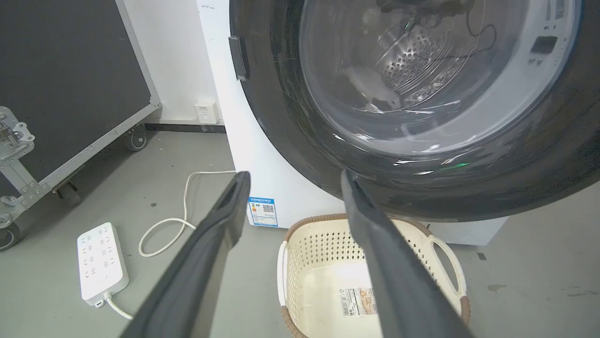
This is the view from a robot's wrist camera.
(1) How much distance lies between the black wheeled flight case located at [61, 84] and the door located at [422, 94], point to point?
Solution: Approx. 97.9 cm
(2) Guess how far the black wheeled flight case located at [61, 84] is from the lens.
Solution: Approx. 65.6 cm
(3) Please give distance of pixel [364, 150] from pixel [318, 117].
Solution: Approx. 10.1 cm
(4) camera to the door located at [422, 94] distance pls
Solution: Approx. 39.5 cm
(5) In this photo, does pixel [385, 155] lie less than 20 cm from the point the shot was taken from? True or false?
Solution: False
